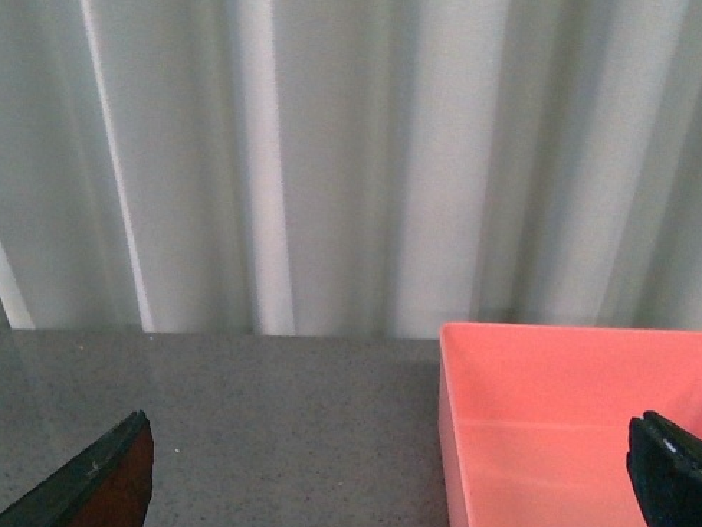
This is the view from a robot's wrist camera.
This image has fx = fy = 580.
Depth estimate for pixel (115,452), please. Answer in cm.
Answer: 8.3 cm
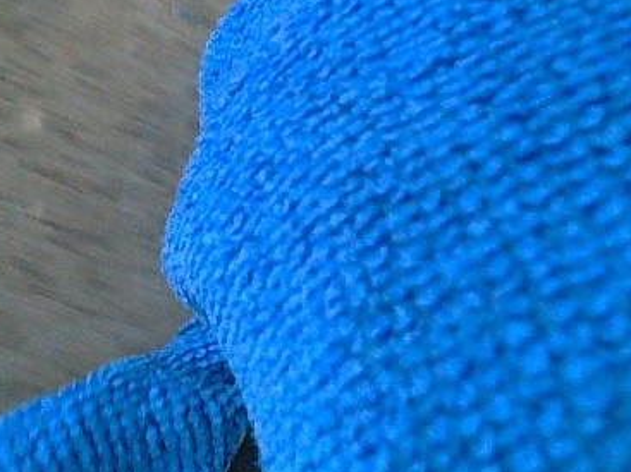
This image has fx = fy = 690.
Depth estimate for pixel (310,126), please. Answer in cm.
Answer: 6.3 cm
